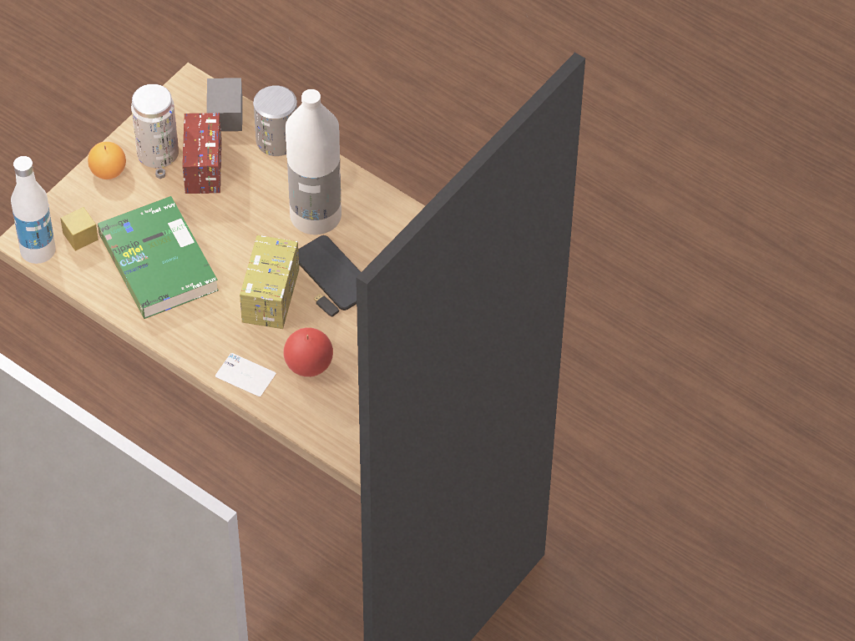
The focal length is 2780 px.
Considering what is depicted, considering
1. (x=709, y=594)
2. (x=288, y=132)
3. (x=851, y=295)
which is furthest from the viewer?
(x=851, y=295)

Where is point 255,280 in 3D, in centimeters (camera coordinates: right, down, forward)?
(-28.3, -6.7, 457.0)

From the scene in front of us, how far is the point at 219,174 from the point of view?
474.3 centimetres

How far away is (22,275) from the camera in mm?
5765

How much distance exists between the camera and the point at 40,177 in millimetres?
5917

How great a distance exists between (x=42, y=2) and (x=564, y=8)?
116.7cm

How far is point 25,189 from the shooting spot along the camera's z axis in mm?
4544

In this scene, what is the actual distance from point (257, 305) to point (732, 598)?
50.40 inches

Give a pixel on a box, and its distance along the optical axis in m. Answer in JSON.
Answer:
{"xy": [202, 153], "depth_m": 4.731}

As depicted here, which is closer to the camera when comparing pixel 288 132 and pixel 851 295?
pixel 288 132

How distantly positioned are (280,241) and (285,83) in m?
1.51

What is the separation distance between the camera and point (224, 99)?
4.83 meters

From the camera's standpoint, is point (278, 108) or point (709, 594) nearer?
point (278, 108)

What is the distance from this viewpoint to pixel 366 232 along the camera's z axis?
15.518 ft

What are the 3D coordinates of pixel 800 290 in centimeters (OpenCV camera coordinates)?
(77.2, -6.3, 576.0)

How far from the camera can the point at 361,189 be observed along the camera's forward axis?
15.698 feet

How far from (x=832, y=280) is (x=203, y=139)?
1.61 metres

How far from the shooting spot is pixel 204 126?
476.6 centimetres
